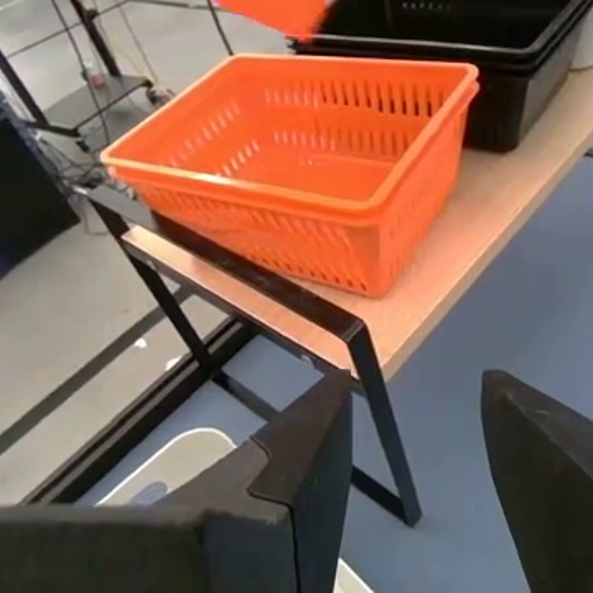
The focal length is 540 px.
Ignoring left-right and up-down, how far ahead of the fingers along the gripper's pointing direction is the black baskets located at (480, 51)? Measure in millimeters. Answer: 185 millimeters.
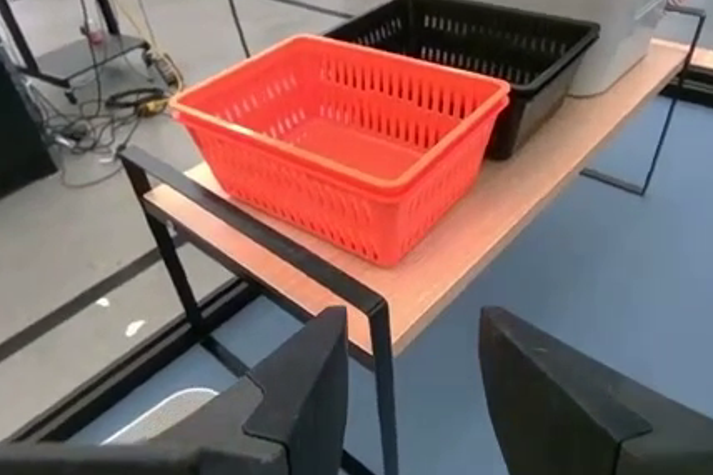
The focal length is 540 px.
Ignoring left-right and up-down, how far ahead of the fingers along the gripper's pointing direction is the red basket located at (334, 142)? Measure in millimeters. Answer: 265 millimeters.
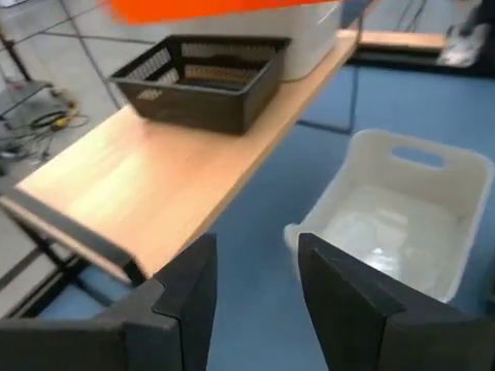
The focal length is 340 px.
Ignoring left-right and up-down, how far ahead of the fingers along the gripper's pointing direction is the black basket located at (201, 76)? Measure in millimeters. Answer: 331 millimeters.
